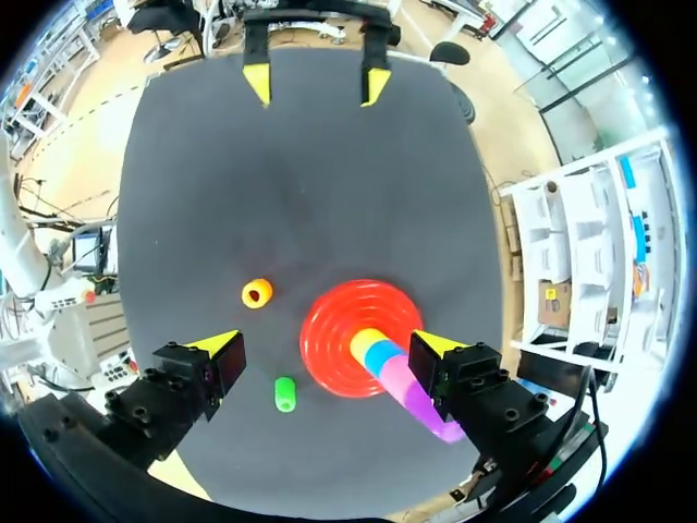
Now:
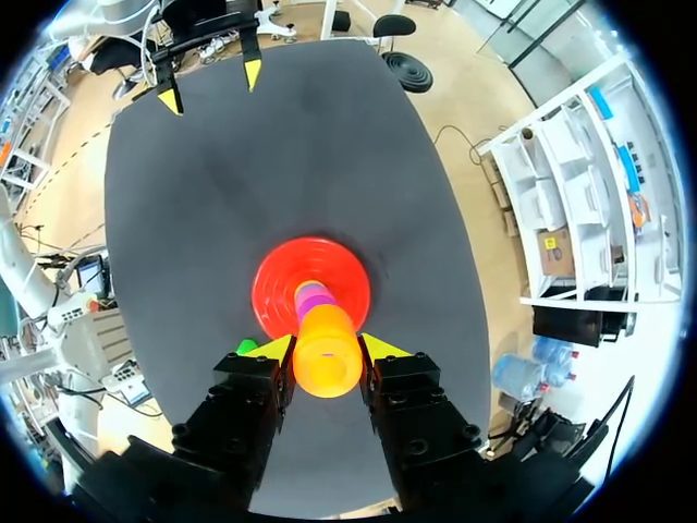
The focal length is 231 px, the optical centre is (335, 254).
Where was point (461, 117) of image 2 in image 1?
[490, 155]
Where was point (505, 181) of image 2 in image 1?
[520, 226]
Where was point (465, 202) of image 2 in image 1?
hidden
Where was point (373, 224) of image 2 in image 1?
[432, 275]
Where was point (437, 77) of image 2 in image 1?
[477, 113]
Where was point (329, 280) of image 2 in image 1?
[388, 329]
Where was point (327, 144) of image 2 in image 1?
[402, 178]
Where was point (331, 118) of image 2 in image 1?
[408, 149]
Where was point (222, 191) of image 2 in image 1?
[280, 204]
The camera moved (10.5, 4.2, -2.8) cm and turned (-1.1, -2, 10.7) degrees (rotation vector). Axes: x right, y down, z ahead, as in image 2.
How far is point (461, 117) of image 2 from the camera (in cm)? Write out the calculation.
Match in image 1: (490, 155)
Lens distortion: too large to triangulate
Depth by eye ≈ 123.6 cm
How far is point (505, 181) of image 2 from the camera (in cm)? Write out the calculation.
Match in image 1: (520, 226)
Lens distortion: too large to triangulate
Depth by eye ≈ 106.7 cm
